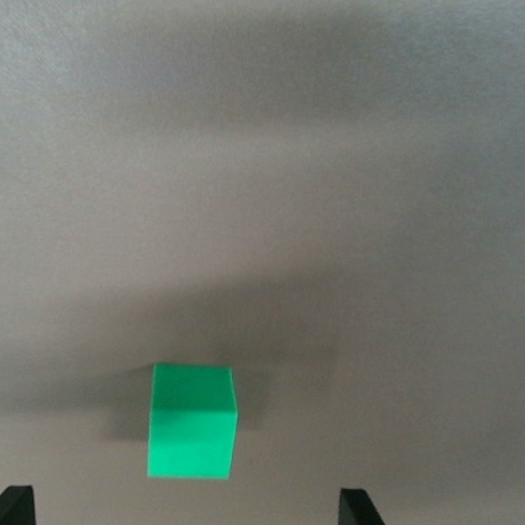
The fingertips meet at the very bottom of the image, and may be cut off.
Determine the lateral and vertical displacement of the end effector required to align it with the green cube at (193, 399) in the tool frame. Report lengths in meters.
0.001 m right and 0.034 m up.

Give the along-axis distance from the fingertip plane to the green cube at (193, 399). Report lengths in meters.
Roughly 0.023 m.

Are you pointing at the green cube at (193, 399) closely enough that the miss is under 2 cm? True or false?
False.

